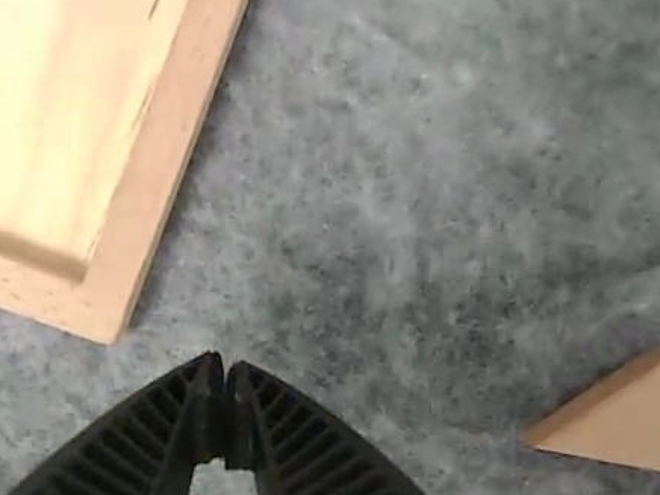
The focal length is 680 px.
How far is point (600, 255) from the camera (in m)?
0.14
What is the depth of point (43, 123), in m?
0.14
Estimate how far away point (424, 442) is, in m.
0.14
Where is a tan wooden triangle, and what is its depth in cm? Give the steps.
Location: (641, 420)
Opposite edges: (633, 466), (654, 350)
Apparent span = √((654 − 633)² + (466 − 350)²) = 118 px
Real span ≈ 2.4 cm
Distance from the camera = focal length × real span ÷ apparent span = 680 × 2.4 ÷ 118 = 13.8 cm
